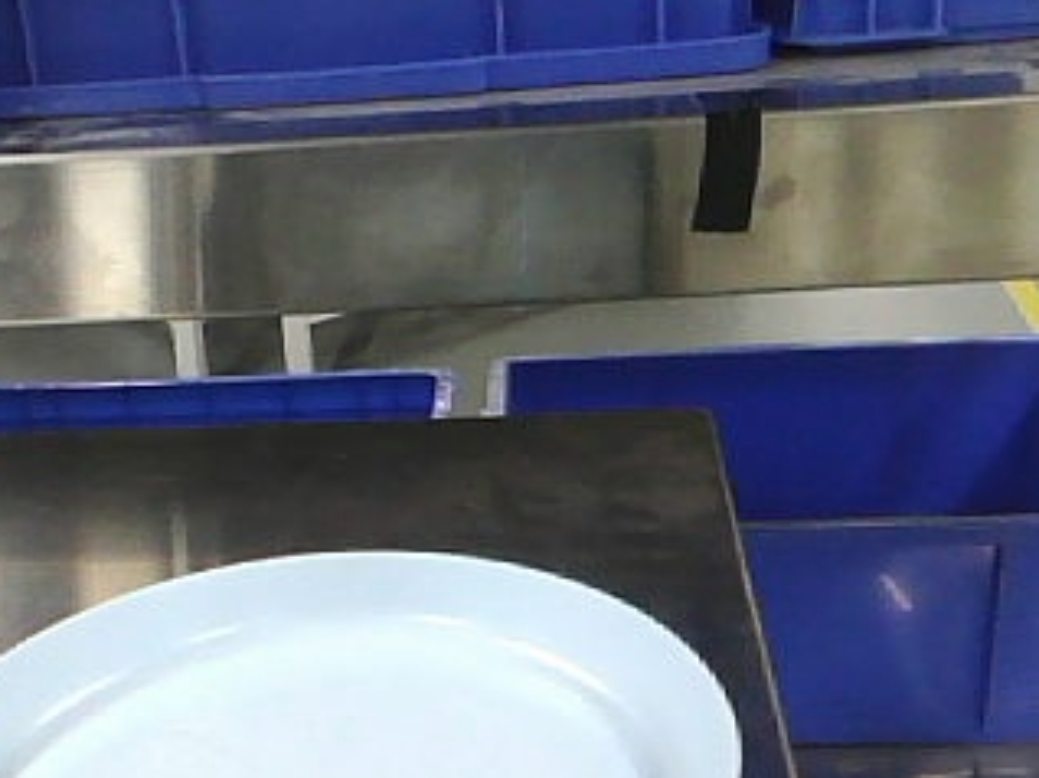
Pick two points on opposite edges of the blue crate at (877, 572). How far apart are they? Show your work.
Actual span ~ 29.5 cm
Opposite edges: (877, 344), (877, 740)
Apparent span = 740 - 344 = 396 px
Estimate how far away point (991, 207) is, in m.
0.520
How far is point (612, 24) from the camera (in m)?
0.699
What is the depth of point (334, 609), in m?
0.432
